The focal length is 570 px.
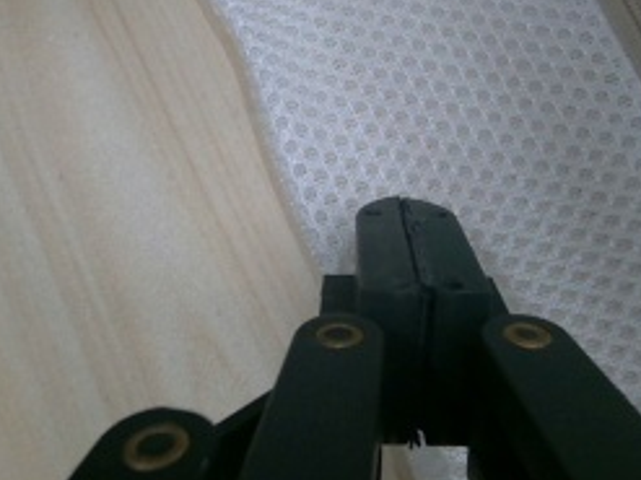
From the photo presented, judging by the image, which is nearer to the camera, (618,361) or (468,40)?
(618,361)

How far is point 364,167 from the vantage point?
0.360ft

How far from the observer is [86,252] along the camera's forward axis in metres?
0.120

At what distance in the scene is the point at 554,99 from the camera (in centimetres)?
11.4

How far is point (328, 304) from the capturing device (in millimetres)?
79

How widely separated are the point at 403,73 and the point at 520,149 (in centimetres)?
3.1

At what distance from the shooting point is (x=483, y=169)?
0.103m

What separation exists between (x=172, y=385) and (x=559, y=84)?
0.329ft

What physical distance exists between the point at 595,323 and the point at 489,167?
33mm

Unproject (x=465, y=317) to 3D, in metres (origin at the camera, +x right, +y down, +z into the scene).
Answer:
(0.018, 0.009, 0.068)

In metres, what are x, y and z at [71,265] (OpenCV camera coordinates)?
(-0.051, 0.005, 0.120)

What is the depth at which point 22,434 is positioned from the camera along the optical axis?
117 mm

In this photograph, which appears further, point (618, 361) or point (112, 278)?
point (112, 278)

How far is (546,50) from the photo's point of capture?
11.5 centimetres

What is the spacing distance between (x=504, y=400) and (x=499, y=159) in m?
0.057

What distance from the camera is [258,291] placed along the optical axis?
0.378 feet

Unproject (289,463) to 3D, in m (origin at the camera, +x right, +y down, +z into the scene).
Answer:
(-0.002, 0.018, 0.048)

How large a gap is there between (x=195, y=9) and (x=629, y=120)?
0.096 m

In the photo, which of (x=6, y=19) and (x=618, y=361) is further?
(x=6, y=19)

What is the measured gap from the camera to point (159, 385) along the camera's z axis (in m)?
0.115

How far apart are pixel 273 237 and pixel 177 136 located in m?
0.030
